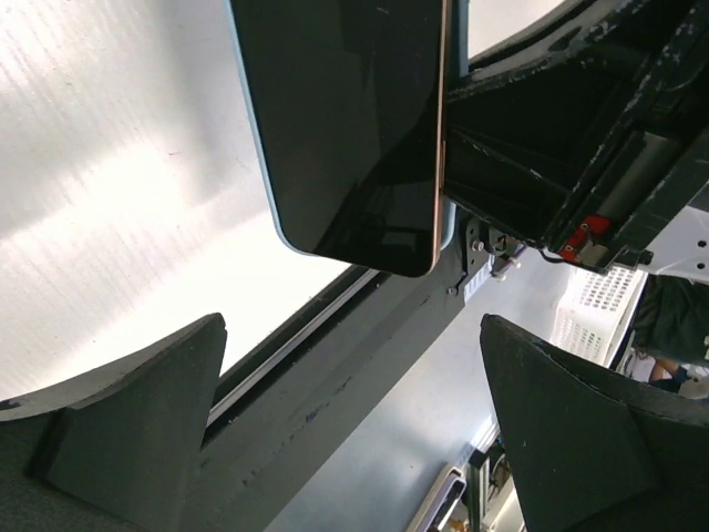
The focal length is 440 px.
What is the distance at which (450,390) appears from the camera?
571mm

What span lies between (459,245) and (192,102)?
0.305 meters

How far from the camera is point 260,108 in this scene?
164 mm

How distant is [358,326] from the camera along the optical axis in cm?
36.2

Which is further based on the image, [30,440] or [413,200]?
[413,200]

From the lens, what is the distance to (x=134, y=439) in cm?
8.8

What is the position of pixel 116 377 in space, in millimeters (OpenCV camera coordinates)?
(-50, 22, 90)

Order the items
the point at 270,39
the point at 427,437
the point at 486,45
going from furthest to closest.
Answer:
the point at 427,437, the point at 486,45, the point at 270,39

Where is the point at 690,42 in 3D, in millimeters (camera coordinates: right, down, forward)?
(78, -54, 101)

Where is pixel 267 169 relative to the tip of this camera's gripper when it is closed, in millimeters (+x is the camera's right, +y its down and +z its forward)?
(-35, -60, 30)

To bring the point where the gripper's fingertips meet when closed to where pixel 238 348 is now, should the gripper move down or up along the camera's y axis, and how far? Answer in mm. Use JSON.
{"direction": "down", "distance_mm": 31}

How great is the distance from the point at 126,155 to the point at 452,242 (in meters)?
0.309

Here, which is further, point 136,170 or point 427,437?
point 427,437

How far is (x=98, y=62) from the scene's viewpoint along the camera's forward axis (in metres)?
0.168

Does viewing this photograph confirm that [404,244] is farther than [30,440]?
Yes

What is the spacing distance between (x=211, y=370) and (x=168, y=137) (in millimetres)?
119

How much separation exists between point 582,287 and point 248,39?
31.65 inches

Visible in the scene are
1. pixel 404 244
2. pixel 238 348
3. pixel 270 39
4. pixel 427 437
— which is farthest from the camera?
pixel 427 437

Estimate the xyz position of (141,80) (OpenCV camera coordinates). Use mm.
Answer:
(-91, -81, 182)

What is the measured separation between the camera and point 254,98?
162 mm

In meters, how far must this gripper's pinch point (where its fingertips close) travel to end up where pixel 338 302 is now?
0.189

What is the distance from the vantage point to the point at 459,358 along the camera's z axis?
1.808 ft

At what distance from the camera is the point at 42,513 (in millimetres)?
66

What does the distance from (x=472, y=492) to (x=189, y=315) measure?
742 mm

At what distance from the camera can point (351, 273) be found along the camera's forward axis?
0.337 m

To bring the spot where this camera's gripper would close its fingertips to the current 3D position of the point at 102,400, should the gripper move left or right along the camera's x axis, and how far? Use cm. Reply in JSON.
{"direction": "left", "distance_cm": 4.4}
